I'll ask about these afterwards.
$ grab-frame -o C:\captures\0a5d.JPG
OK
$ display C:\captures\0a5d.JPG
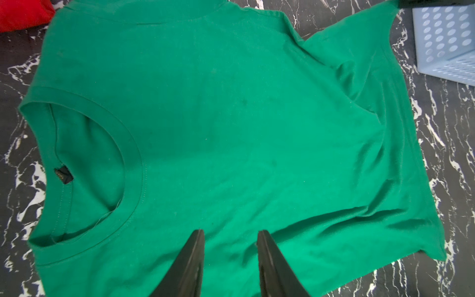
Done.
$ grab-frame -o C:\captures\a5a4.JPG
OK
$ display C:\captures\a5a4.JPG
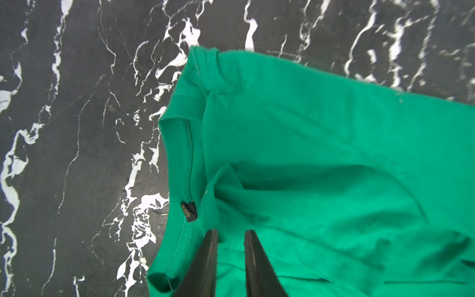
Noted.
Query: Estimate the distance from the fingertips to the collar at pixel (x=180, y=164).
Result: 7.7 centimeters
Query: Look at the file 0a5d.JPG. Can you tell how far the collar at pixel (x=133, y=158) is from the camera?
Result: 20.2 centimeters
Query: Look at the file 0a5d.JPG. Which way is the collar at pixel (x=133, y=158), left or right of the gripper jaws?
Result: left
